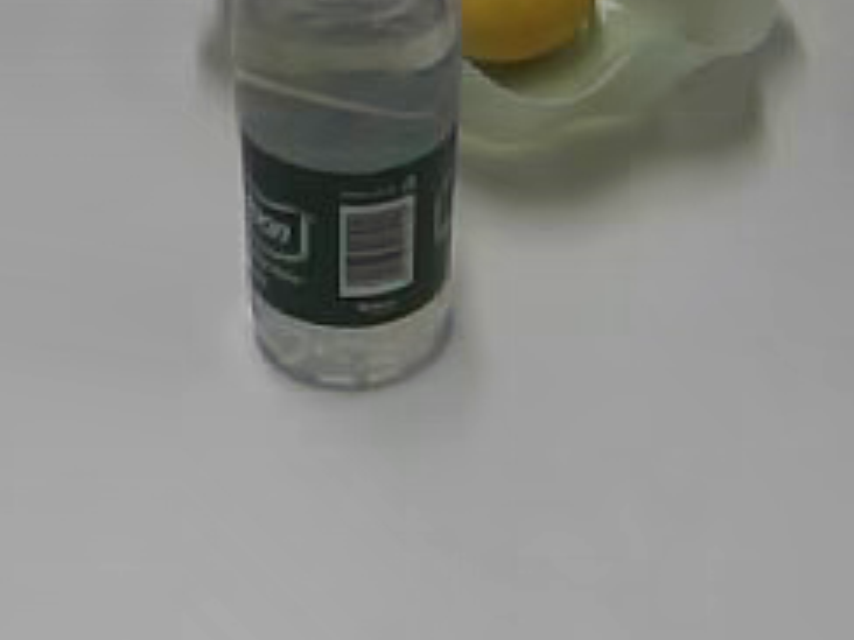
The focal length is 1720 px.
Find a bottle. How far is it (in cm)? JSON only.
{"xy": [348, 5], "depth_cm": 41.9}
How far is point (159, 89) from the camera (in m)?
0.59
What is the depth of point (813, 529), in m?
0.46
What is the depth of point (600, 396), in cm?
49.6
